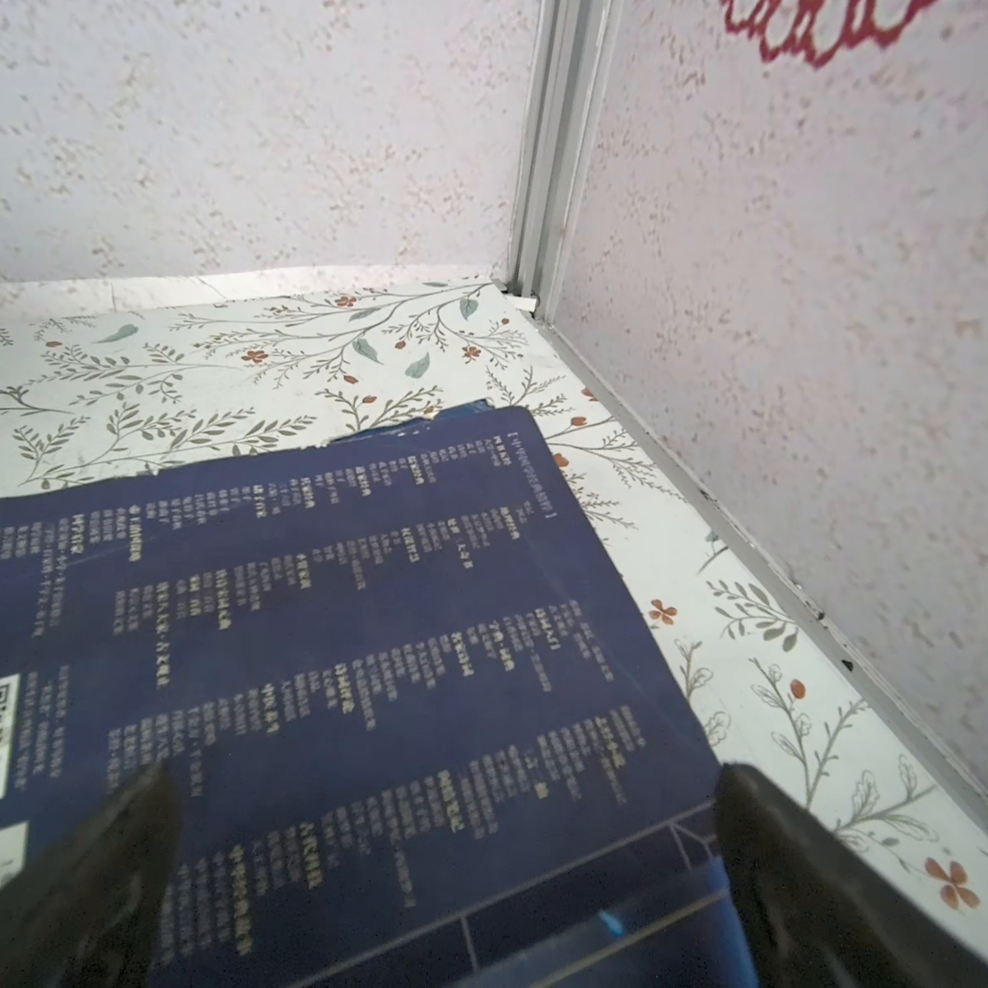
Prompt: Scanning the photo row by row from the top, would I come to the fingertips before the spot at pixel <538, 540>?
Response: no

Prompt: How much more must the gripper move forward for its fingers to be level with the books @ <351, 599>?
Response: about 2.5 in

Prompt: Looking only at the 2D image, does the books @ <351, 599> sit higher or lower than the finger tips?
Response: higher

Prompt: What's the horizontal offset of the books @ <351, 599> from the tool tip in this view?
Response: left by 1.2 in

